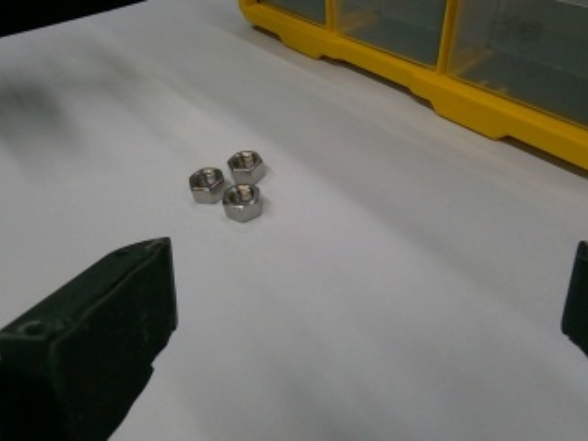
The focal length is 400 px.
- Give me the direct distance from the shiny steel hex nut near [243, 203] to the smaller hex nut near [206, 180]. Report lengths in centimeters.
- 3.0 centimeters
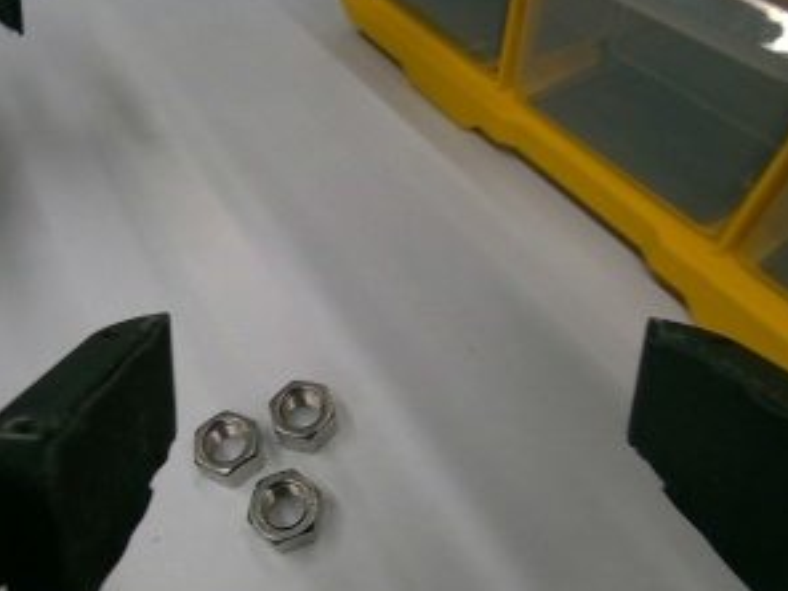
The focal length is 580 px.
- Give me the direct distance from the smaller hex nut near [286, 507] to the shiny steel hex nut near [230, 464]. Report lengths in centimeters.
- 2.3 centimeters
